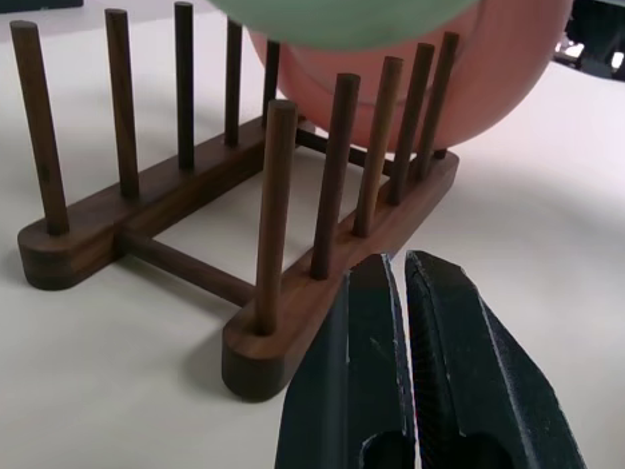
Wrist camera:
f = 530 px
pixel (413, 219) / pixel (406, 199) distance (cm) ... 1
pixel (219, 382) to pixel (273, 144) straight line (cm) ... 9
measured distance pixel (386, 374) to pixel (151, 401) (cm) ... 13
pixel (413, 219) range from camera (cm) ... 27
